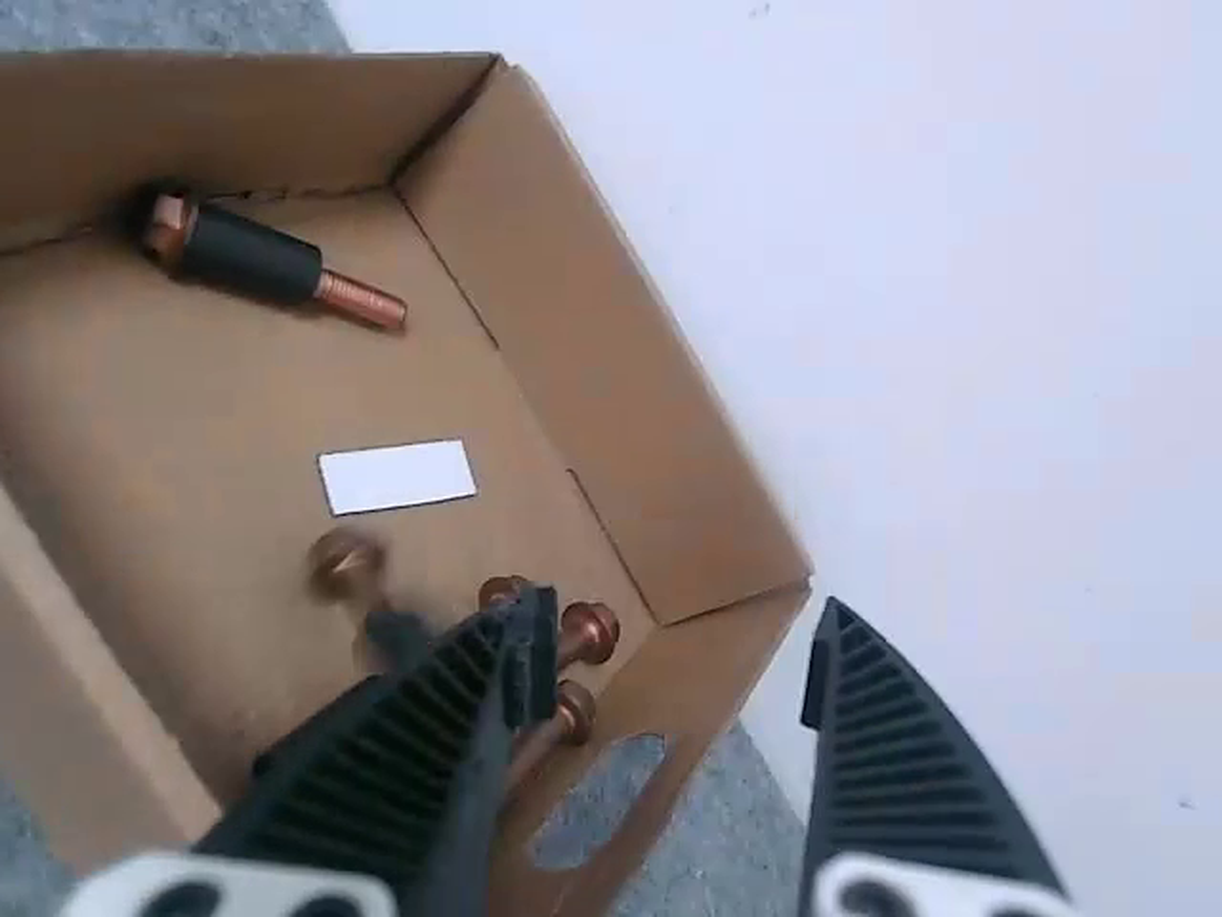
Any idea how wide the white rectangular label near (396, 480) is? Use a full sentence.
In reality, the white rectangular label near (396, 480) is 1.9 cm wide.
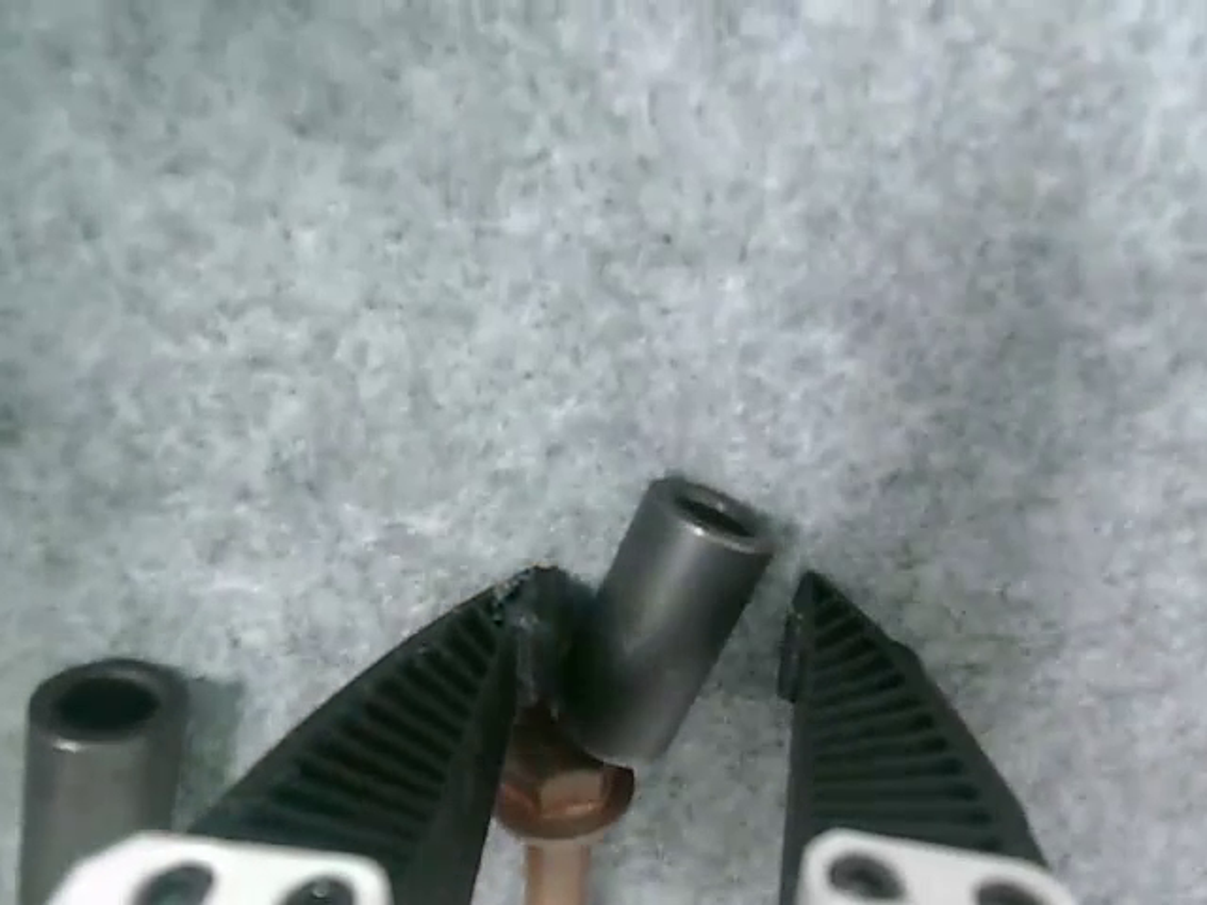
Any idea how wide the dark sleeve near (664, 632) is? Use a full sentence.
In reality, the dark sleeve near (664, 632) is 1.7 cm wide.
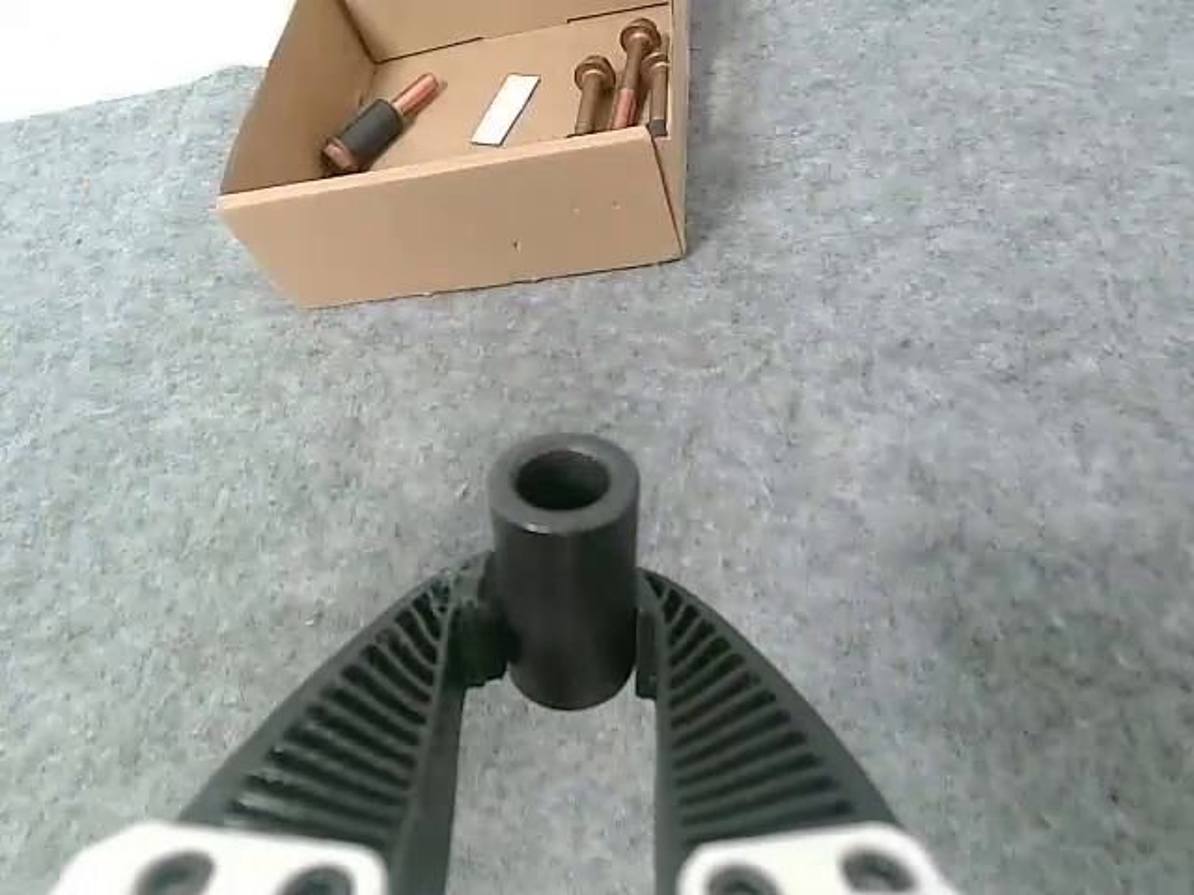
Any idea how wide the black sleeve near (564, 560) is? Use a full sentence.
In reality, the black sleeve near (564, 560) is 2.2 cm wide.
